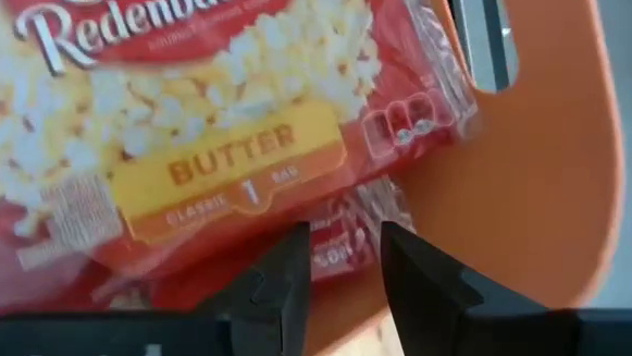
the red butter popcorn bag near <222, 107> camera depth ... 0.096 meters
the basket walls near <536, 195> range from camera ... 0.123 meters
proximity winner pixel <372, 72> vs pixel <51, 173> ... Pixel <51, 173>
